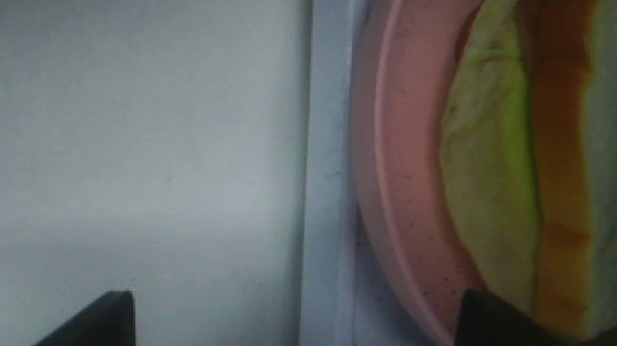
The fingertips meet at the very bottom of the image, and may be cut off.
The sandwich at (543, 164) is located 0.118 m from the end effector's fingertips.
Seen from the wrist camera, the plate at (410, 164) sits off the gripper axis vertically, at 0.007 m up.
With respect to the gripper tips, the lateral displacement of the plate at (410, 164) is 0.043 m to the right.
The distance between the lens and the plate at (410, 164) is 0.203 m.
